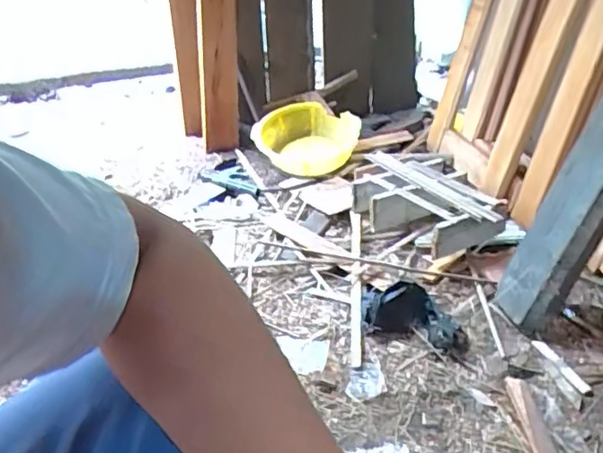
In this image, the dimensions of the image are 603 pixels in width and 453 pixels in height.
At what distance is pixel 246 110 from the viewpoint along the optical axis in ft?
5.835

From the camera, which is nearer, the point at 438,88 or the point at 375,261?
the point at 375,261

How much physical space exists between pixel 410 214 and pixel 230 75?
0.648m

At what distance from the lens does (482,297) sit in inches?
47.75

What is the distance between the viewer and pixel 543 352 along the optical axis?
1063 millimetres

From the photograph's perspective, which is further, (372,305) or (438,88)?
(438,88)

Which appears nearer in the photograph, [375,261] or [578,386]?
[578,386]

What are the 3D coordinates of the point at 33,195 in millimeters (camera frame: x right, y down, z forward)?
(-123, -14, 279)

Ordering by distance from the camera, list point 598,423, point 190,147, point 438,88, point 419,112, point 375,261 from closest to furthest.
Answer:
point 598,423 < point 375,261 < point 190,147 < point 419,112 < point 438,88

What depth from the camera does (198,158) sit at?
1760mm

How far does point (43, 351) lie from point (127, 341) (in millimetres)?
45

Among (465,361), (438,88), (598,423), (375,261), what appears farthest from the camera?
(438,88)

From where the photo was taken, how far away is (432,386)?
1018 mm

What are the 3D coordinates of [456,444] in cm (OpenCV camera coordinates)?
(24.0, 33.6, 92.5)

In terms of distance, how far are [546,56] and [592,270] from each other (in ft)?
1.567

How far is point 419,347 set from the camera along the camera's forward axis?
1.079m

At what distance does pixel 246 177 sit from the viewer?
1.669 metres

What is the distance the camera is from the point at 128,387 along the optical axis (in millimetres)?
340

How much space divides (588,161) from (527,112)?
1.620ft

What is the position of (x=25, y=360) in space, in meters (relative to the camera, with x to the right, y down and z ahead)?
(-0.135, 0.066, 0.295)

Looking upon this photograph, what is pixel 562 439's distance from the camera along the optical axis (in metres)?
0.925

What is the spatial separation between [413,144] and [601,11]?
67.5 centimetres

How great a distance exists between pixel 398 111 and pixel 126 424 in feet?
5.974
